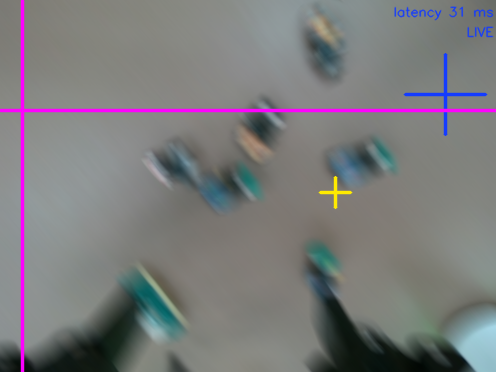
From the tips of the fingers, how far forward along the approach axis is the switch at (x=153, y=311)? 332mm.
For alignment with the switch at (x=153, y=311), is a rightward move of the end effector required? No.
